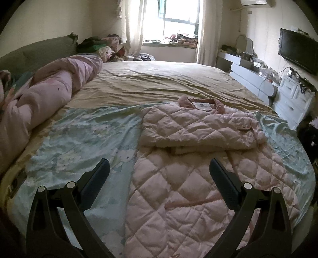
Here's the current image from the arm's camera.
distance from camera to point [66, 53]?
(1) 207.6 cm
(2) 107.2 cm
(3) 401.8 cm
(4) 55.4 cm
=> 2
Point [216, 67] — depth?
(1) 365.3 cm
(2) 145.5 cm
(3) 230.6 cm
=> 2
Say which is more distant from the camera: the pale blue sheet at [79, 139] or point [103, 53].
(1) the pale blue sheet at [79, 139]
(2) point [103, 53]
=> 2
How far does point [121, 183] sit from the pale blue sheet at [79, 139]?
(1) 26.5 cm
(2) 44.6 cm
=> 1
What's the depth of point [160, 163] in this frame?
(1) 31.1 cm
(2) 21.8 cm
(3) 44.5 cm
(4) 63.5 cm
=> 1
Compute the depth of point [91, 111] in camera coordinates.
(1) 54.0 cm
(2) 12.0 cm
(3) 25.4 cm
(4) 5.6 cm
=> 1
